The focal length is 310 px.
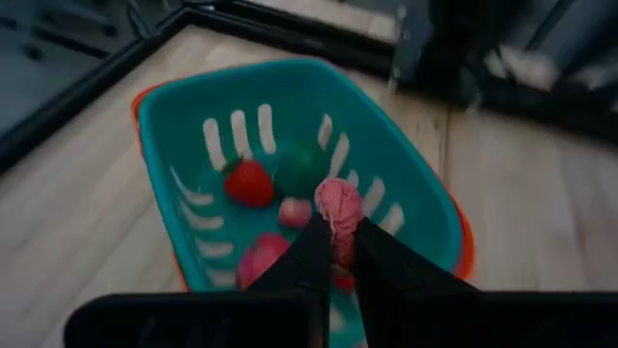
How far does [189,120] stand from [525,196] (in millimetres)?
344

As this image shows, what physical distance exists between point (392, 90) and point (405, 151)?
0.731 ft

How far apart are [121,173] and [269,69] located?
17.1 centimetres

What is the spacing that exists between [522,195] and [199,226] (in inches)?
12.83

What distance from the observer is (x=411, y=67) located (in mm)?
404

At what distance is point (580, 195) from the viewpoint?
1.107 feet

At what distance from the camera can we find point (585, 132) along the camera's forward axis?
1.309ft

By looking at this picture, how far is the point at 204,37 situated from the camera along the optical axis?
0.443 m

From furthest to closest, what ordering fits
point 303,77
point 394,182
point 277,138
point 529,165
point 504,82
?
point 504,82 > point 529,165 > point 277,138 > point 303,77 > point 394,182

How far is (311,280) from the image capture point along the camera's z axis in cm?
6.2

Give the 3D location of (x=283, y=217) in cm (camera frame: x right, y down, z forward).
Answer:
(-2.3, 3.3, 26.2)

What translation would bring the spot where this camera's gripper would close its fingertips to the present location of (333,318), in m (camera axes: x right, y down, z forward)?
(0.006, 0.082, 0.114)

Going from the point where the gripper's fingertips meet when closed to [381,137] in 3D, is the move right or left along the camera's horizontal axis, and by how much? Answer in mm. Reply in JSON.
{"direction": "right", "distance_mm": 43}

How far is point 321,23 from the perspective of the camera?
46.9 cm

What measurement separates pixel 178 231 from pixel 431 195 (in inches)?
5.91

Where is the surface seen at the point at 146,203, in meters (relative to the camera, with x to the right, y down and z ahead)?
(-0.148, 0.024, 0.278)

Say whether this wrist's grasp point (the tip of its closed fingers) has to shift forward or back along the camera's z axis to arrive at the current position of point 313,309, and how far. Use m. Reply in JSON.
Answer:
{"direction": "back", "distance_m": 0.071}

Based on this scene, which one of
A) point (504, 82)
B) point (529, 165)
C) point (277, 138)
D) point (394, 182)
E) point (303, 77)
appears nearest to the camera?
point (394, 182)

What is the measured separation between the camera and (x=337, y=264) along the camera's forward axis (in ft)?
0.320

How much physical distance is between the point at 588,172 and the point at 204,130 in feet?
1.412

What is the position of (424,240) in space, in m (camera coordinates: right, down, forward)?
(0.073, 0.041, 0.201)

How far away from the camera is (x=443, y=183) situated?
12.85 inches

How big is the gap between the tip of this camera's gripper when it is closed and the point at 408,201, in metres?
0.122

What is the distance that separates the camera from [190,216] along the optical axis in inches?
10.44

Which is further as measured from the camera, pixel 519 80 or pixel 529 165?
pixel 519 80

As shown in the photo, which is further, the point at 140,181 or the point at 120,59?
the point at 120,59
